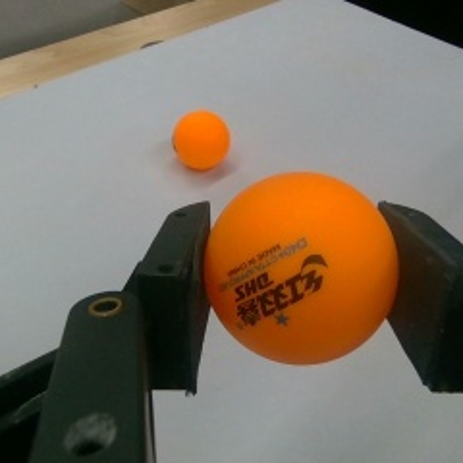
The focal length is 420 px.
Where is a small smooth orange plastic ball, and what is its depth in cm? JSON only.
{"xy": [299, 271], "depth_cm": 8.1}
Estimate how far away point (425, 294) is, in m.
0.081
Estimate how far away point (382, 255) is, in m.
0.087
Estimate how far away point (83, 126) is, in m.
0.326
